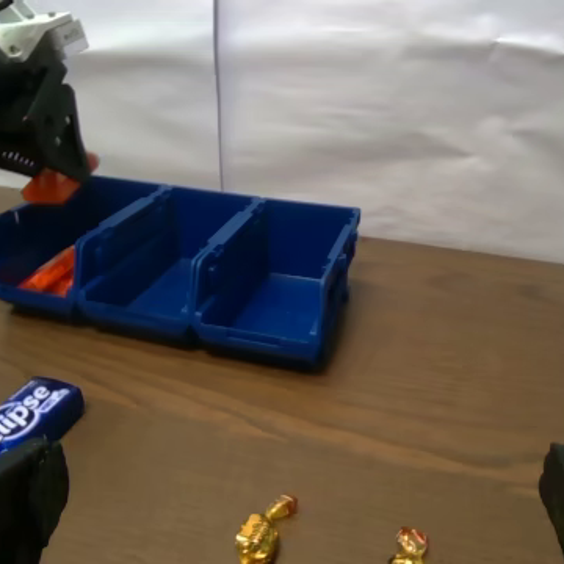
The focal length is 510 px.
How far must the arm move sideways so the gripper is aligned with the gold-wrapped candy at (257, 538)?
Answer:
left: 0.029 meters
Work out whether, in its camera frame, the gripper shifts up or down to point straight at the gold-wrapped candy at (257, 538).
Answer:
down
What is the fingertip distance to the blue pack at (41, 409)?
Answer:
about 0.271 meters
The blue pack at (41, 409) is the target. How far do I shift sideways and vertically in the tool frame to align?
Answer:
left: 0.166 meters / down: 0.139 meters
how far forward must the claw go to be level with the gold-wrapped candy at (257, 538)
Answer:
about 0.097 meters
